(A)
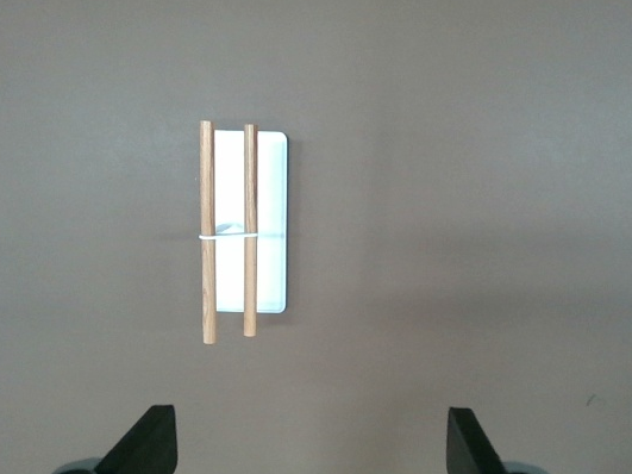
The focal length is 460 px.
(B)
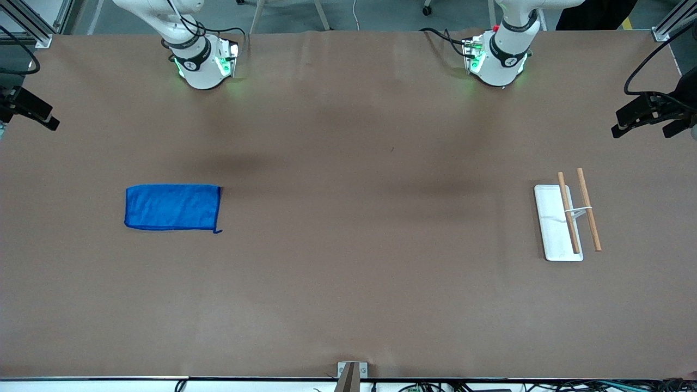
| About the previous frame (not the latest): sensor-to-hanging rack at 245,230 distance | 20.9 inches |
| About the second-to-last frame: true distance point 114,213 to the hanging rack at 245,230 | 8.5 inches |
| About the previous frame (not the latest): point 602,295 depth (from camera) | 24.3 inches |
